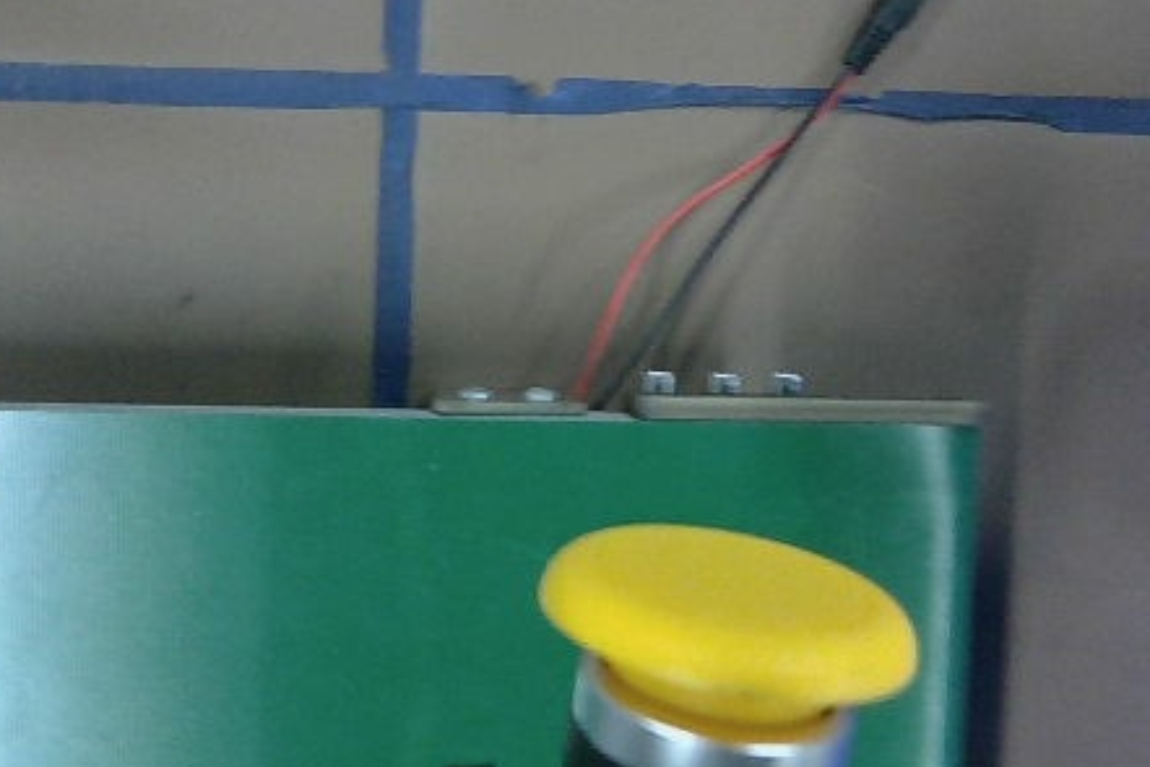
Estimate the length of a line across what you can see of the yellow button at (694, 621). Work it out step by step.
Actual size ≈ 4.4 cm
Opposite edges: (542, 587), (913, 670)
Size in pixels = √((913 − 542)² + (670 − 587)²) = 380 px
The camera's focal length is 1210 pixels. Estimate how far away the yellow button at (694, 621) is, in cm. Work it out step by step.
Depth = focal length × actual size ÷ size in pixels = 1210 × 4.4 ÷ 380 = 14.0 cm
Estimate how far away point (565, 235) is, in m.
0.330
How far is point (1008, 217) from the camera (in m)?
0.336
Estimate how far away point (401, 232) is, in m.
0.327
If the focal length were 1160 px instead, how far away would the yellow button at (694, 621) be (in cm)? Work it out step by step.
Depth = focal length × actual size ÷ size in pixels = 1160 × 4.4 ÷ 380 = 13.4 cm
